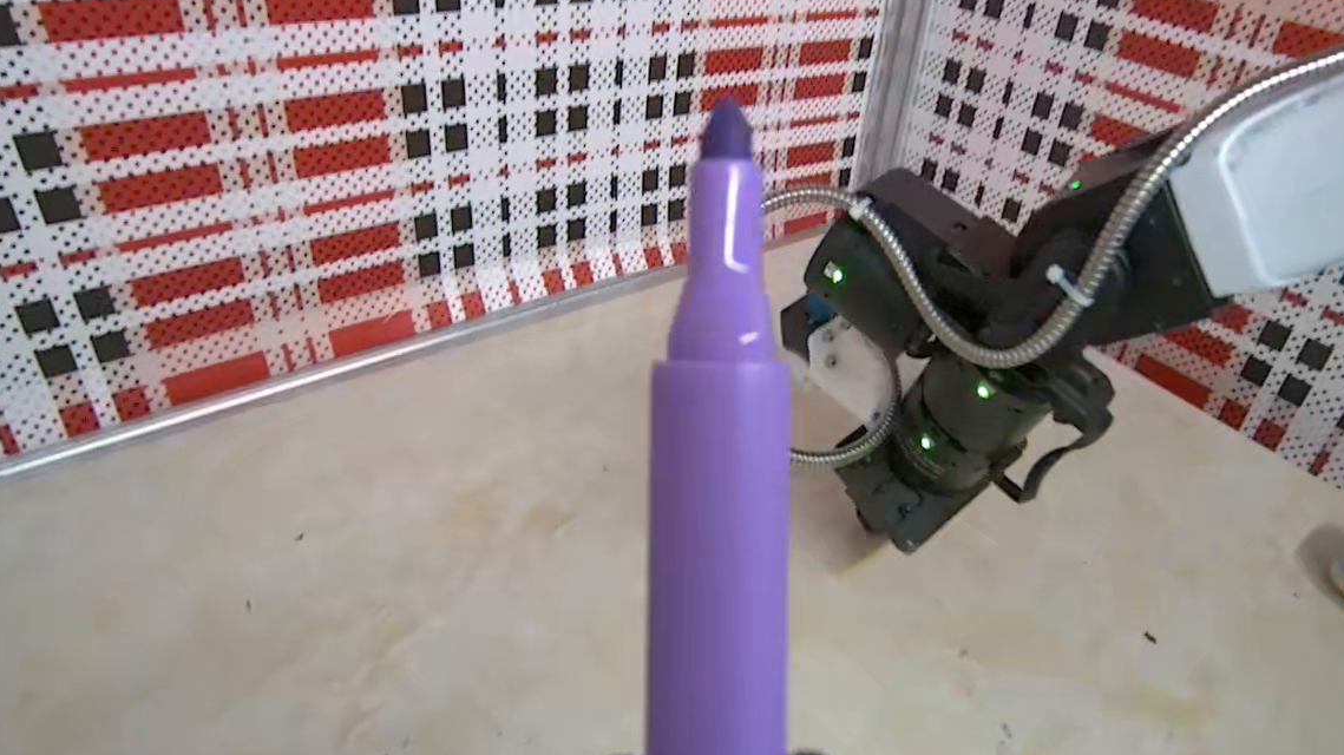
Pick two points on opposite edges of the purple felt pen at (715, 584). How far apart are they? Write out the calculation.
Physical span: about 1.3 cm
Edge pixels: (649, 584), (786, 586)
Apparent span = sqrt((786 - 649)^2 + (586 - 584)^2) = 137 px
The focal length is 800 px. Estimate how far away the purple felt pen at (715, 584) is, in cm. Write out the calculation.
Distance = focal length * physical span / apparent span = 800 * 1.3 / 137 = 7.6 cm
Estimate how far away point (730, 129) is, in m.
0.082
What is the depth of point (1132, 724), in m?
0.422
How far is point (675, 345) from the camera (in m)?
0.075
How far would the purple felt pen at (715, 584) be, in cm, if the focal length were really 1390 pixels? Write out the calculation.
Distance = focal length * physical span / apparent span = 1390 * 1.3 / 137 = 13.2 cm
